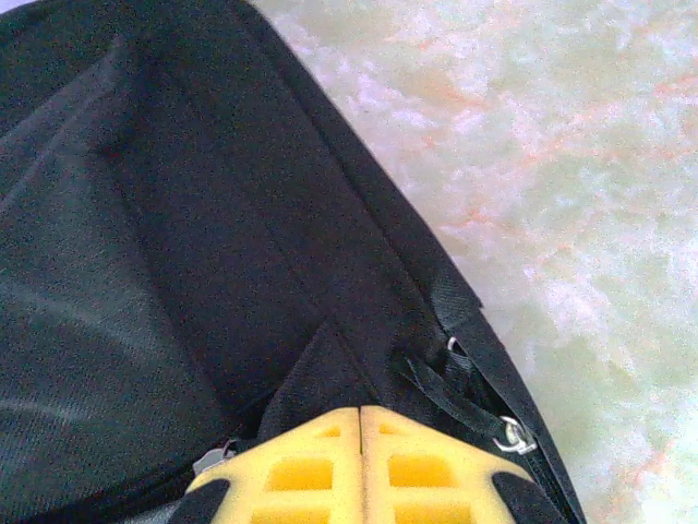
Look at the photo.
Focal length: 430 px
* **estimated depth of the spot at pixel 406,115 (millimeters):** 277
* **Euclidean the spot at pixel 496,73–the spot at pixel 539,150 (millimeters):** 62
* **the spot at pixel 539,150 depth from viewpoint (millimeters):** 261
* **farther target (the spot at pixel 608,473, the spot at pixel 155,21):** spot at pixel 155,21
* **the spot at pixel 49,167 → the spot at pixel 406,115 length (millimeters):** 211
